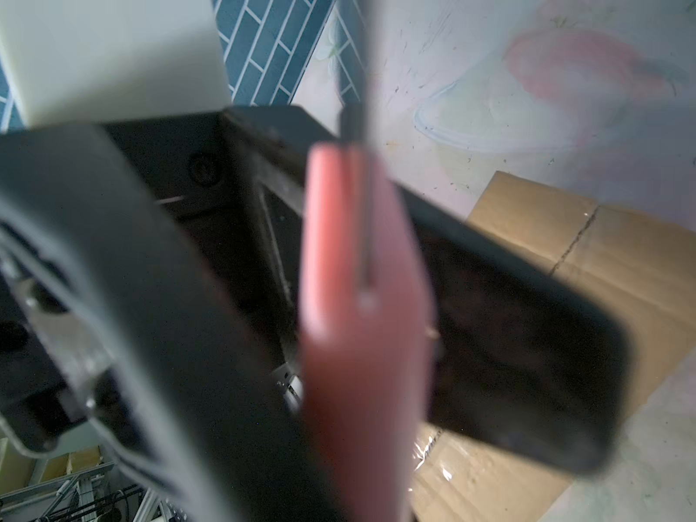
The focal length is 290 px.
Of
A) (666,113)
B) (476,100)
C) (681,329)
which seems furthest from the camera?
(476,100)

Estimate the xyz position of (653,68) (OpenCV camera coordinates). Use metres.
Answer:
(0.304, -0.181, 0.317)

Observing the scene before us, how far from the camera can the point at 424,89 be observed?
18.17 inches

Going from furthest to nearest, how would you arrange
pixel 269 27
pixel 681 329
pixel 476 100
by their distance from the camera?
1. pixel 269 27
2. pixel 476 100
3. pixel 681 329

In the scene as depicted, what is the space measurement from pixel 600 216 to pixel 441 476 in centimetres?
18.3

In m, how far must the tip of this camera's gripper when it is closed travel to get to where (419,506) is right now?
0.166

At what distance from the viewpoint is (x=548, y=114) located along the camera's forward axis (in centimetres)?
36.3

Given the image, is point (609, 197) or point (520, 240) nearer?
point (520, 240)

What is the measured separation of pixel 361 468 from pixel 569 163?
415mm

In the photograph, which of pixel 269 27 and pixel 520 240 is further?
pixel 269 27

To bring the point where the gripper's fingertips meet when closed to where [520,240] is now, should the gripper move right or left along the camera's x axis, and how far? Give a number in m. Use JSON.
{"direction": "right", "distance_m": 0.119}

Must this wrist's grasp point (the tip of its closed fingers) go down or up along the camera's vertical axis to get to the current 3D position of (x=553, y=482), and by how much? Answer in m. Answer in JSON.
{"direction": "down", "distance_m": 0.067}

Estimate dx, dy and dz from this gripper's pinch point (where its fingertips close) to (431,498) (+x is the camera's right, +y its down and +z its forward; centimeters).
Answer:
(6.3, 10.1, 11.0)

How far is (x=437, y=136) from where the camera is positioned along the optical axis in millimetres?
437

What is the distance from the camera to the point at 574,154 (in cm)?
34.1

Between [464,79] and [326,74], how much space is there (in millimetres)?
282

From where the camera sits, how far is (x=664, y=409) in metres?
0.270

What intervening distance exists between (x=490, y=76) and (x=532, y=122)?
0.289 ft

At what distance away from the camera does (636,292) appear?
0.166m

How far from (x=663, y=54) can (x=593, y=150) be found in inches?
3.79

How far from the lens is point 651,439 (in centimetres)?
27.0

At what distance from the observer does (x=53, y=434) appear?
0.069 meters

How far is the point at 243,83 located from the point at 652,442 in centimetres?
77.7

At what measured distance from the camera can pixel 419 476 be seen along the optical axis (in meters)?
0.207

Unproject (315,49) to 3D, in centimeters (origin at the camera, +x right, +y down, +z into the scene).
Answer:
(-6.8, -40.4, 61.8)

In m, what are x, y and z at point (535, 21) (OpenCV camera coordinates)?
(0.230, -0.277, 0.388)

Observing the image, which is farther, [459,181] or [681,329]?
[459,181]
